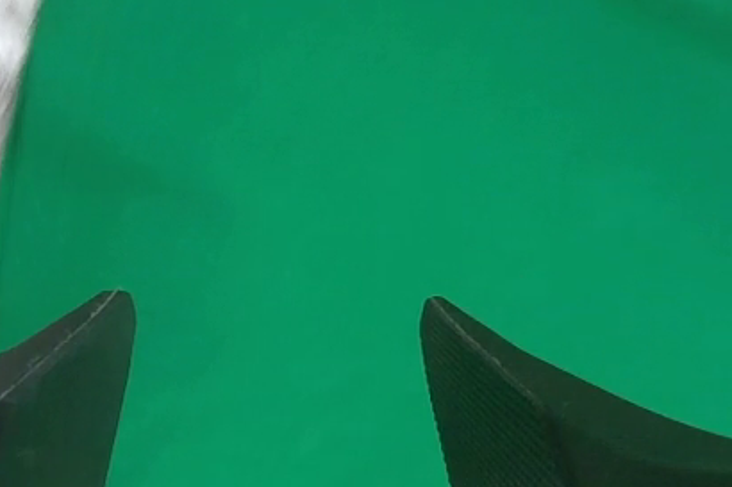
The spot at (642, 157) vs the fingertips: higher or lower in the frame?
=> In the frame, the spot at (642, 157) appears higher than the fingertips.
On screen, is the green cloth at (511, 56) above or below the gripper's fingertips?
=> The green cloth at (511, 56) appears above the gripper's fingertips in the image.
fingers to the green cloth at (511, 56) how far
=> The fingertips are 15.9cm from the green cloth at (511, 56).
